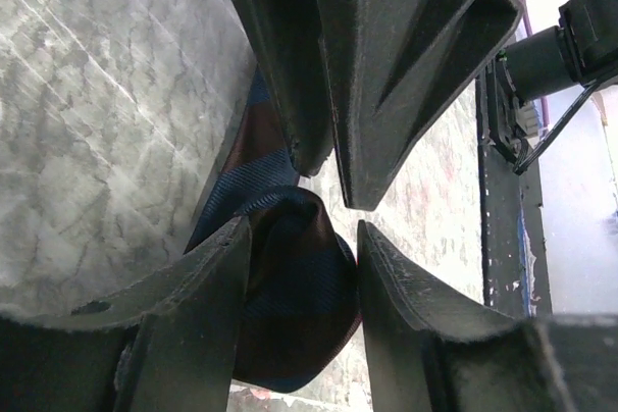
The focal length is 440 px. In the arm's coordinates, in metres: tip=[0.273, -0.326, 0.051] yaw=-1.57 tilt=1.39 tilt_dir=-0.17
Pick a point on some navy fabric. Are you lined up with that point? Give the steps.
Navy fabric: at (299, 317)
Where the gripper would land if lowered straight down: (303, 229)
Gap right in the picture ≈ 0.003 m
Gap up in the picture ≈ -0.029 m
Picture right, in the arm's axes = (cos(yaw), sin(yaw)) = (cos(-1.57), sin(-1.57)) = (0.001, -1.000)
Picture up, in the arm's axes = (-sin(yaw), cos(yaw)) = (1.000, 0.001)
Move = gap right × picture right + gap up × picture up = 0.003 × (0.001, -1.000) + (-0.029) × (1.000, 0.001) = (-0.029, -0.003) m
Goal = tip + move = (0.273, -0.326) + (-0.029, -0.003) = (0.244, -0.329) m
Distance to move = √((-0.029)² + (-0.003)²) = 0.029 m
Lined up (within 0.02 m)? 0.029 ≥ 0.02, so no
